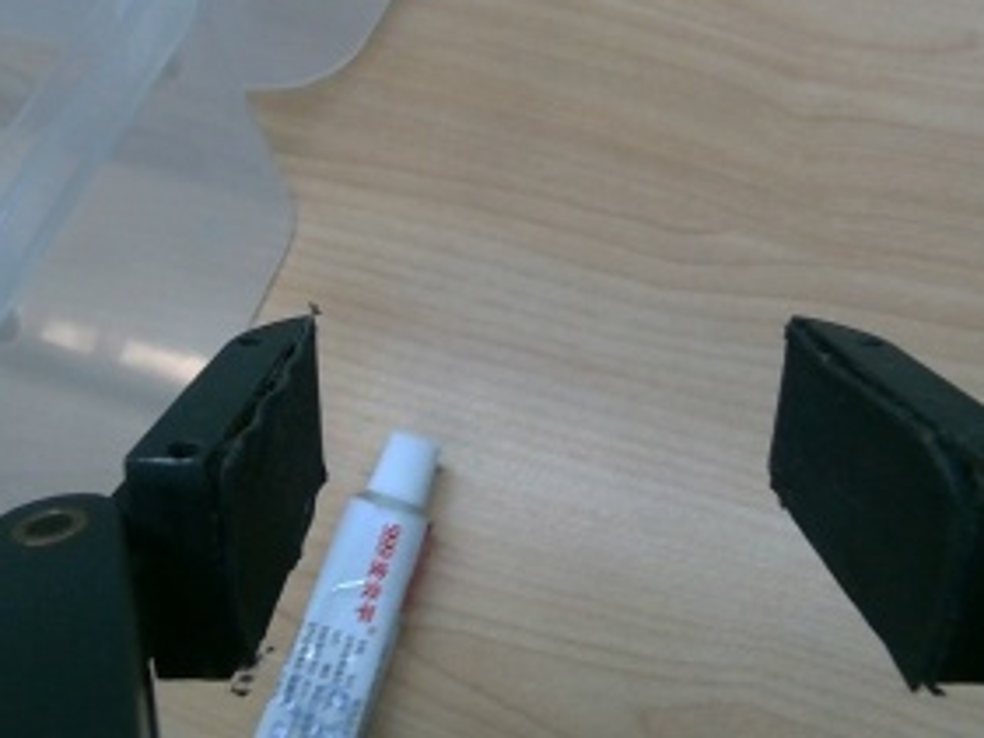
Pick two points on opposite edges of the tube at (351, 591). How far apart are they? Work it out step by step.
Actual size ≈ 1.9 cm
Edges: (321, 581), (401, 608)
Apparent size = √((401 − 321)² + (608 − 581)²) = 84 px
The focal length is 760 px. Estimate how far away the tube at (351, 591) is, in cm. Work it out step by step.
Depth = focal length × actual size / apparent size = 760 × 1.9 / 84 = 17.2 cm
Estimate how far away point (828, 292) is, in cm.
21.3
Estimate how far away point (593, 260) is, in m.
0.22
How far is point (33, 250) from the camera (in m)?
0.13
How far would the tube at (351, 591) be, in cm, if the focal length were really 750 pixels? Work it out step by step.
Depth = focal length × actual size / apparent size = 750 × 1.9 / 84 = 17.0 cm
